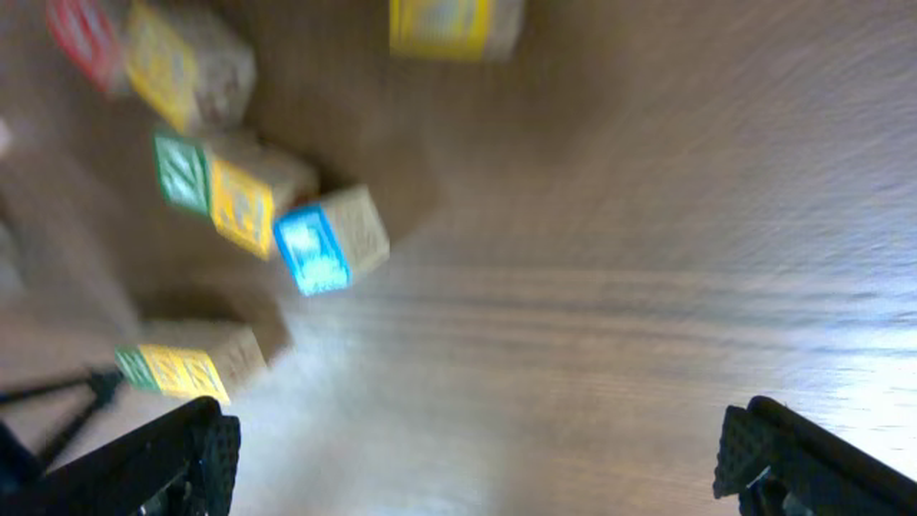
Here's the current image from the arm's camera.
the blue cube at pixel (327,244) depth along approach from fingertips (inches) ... 3.6
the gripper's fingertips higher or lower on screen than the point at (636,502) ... higher
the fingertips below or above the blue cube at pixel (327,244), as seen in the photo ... below
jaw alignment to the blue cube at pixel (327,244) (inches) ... 1.9 left, 0.1 up
